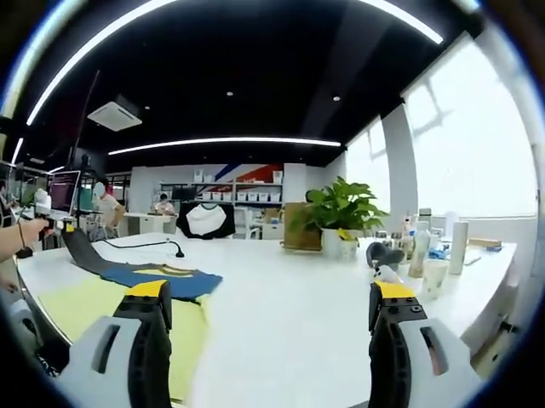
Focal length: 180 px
Operator: Depth reading at the potted plant at pixel <341, 208>? Reply in plain English.
Robot: 0.67 metres.
Operator: Is the separation between point <186, 300> and the camera under 0.1 metres?
Robot: no
Operator: Between point <366, 86> and point <203, 166>, how much farther out is the latter? Reply in plain English.
Robot: Something like 3.58 metres.
